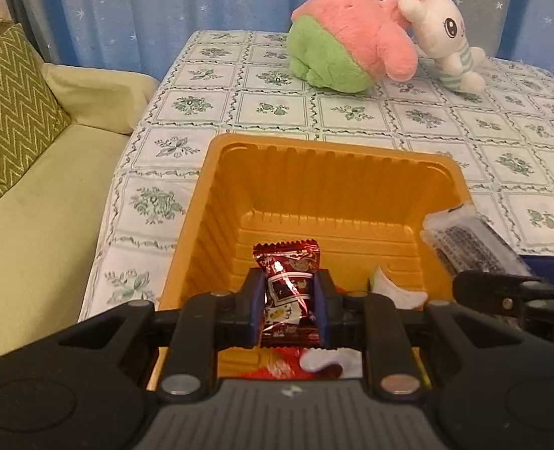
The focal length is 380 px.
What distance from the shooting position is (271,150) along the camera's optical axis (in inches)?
12.02

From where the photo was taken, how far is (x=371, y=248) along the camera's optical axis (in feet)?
1.043

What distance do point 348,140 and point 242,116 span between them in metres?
0.130

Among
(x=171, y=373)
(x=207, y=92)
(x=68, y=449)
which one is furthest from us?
(x=207, y=92)

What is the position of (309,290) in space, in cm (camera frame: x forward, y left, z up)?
(14.3, -1.2, -2.5)

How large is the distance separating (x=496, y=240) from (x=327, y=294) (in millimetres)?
122

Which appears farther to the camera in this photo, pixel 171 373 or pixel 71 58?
pixel 71 58

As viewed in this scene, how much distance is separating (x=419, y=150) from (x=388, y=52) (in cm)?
12.5

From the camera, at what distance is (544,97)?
1.785 ft

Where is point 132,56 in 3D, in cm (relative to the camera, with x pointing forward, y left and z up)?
(99.6, 44.5, 50.0)

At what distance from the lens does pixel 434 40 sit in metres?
0.439

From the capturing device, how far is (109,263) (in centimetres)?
29.0

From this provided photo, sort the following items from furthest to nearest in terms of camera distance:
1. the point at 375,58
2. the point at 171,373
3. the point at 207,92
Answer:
the point at 207,92, the point at 375,58, the point at 171,373

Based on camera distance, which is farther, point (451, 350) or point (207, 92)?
point (207, 92)

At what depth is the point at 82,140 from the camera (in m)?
0.939

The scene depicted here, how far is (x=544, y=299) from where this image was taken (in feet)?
0.380

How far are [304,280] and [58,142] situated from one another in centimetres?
104.7

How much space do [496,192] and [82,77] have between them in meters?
1.030

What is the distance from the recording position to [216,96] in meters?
0.467

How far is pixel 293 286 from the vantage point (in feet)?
0.474

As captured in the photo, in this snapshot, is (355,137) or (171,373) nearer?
(171,373)

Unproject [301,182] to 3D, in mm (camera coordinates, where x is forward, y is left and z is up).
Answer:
(319, -21, 37)

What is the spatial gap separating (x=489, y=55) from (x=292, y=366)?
0.760 metres
